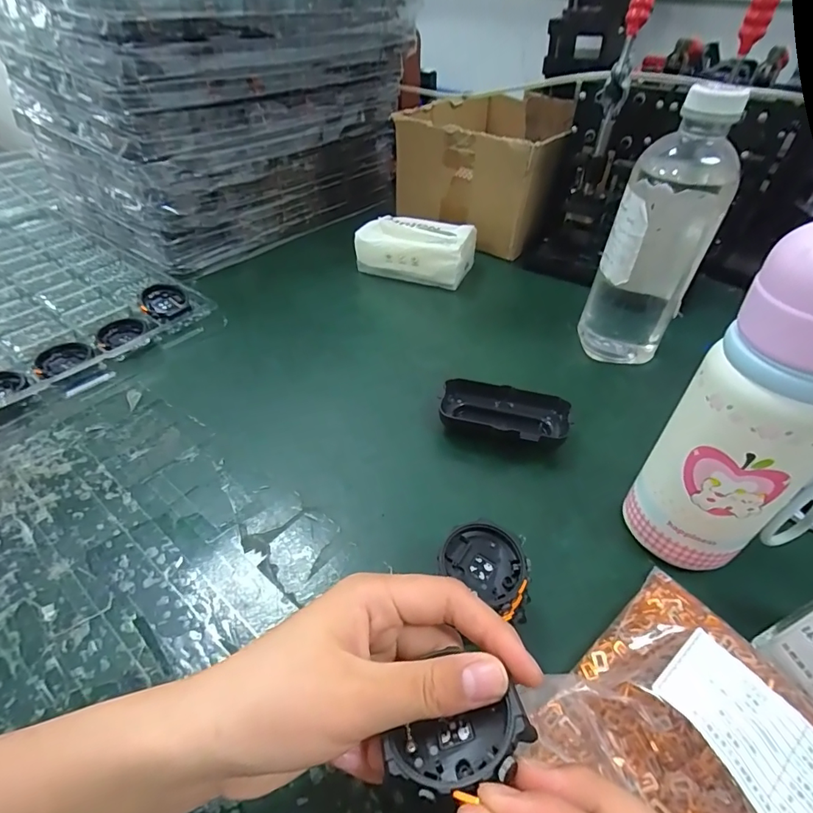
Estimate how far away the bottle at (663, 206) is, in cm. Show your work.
Edges: (733, 85), (597, 361)
Actual size ≈ 28.1 cm
Size in the image = sqrt((733 - 597)^2 + (361 - 85)^2) = 308 px
Focal length ≈ 450 px
Depth = focal length * actual size / size in the image = 450 * 28.1 / 308 = 41.1 cm
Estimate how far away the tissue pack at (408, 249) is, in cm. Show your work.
Edges: (353, 243), (474, 257)
Actual size ≈ 16.0 cm
Size in the image = sqrt((474 - 353)^2 + (257 - 243)^2) = 122 px
Depth = focal length * actual size / size in the image = 450 * 16.0 / 122 = 59.0 cm
